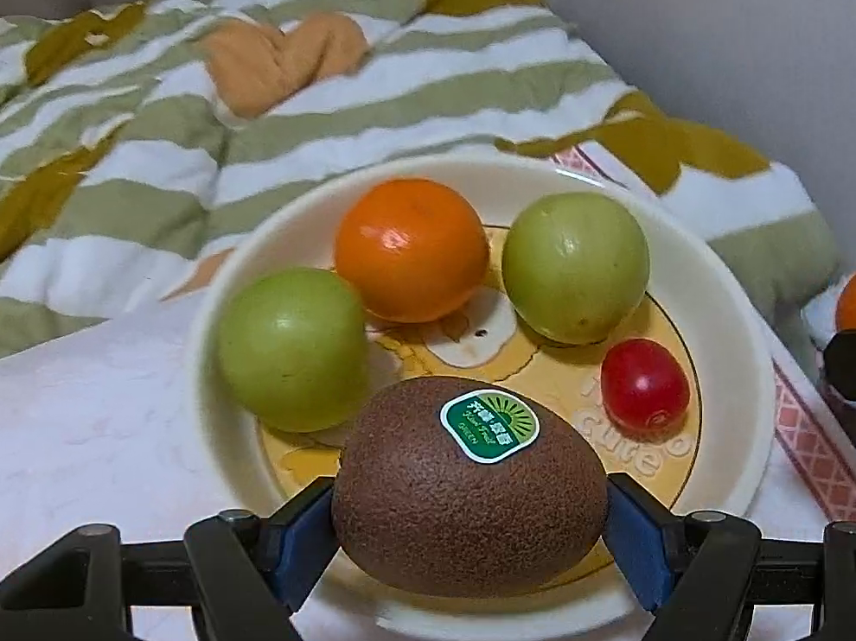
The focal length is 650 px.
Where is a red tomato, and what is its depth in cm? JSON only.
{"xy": [646, 390], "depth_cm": 20.8}
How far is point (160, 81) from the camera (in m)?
0.688
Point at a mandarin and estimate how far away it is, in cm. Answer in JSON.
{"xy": [411, 245], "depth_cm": 22.4}
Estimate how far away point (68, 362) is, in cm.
23.8
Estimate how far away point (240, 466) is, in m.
0.189
